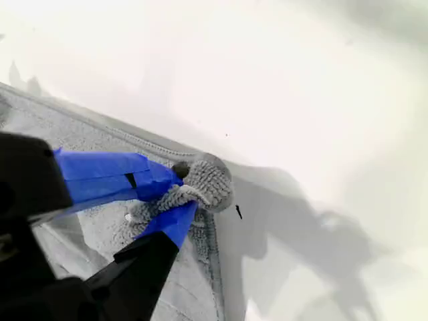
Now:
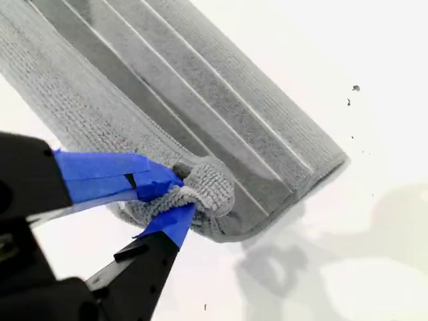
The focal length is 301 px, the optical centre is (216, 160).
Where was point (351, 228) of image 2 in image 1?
out of view
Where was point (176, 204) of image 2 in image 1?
moved
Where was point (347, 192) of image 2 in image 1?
out of view
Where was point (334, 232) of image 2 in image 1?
out of view
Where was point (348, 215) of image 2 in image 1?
out of view
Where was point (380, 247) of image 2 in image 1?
out of view
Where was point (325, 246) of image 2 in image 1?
out of view
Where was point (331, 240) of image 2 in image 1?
out of view
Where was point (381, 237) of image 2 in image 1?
out of view
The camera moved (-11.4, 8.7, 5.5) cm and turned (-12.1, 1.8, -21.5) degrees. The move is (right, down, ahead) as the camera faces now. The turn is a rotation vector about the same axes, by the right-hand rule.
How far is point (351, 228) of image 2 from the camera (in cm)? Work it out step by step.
Match in image 1: out of view, so can't triangulate
Depth by eye ~ 18.4 cm
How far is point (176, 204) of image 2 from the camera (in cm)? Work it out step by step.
Match in image 1: it moved, so can't triangulate
Depth by eye ~ 13.1 cm
